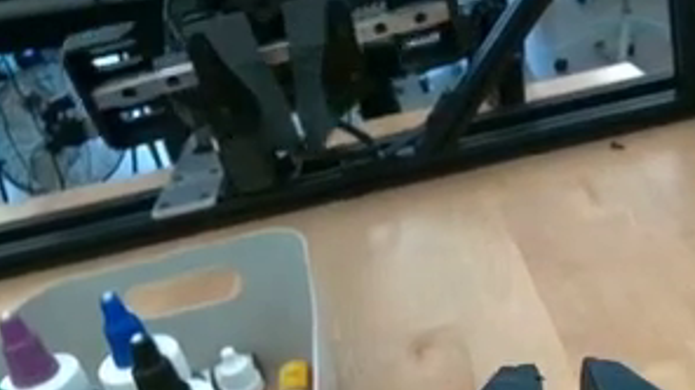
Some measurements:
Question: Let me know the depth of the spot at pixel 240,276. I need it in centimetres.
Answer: 39.4 centimetres.

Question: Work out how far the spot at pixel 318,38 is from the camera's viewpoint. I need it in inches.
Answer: Somewhere near 13.7 inches.

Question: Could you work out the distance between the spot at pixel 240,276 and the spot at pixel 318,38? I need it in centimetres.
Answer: approx 12.5 centimetres

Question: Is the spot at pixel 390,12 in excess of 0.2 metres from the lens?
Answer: yes

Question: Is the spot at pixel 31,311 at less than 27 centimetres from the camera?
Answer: no

